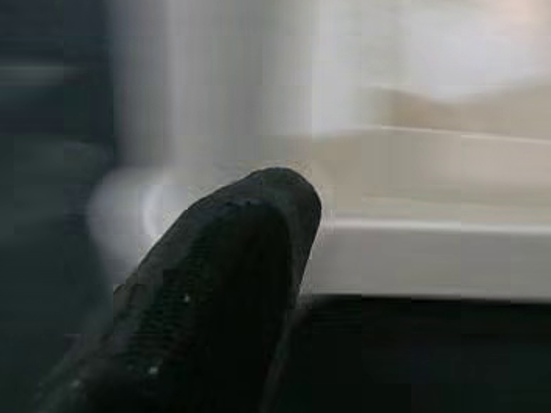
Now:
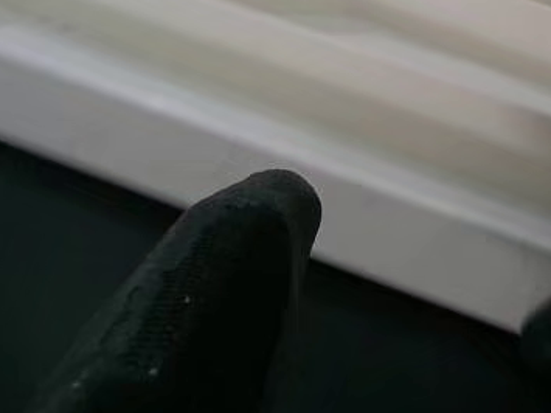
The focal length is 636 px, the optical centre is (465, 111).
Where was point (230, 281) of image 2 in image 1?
on the gripper
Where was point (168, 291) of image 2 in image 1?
on the gripper
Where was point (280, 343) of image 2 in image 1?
on the gripper
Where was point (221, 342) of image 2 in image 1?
on the gripper
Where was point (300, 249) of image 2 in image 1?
on the gripper
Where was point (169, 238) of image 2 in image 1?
on the gripper
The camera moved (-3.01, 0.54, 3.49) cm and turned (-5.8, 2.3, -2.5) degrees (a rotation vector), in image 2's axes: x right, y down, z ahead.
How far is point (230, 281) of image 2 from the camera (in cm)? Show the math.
In image 1: it moves with the camera, so can't triangulate
Estimated depth ≈ 7.0 cm
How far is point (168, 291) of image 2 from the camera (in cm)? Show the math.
In image 1: it moves with the camera, so can't triangulate
Estimated depth ≈ 6.4 cm
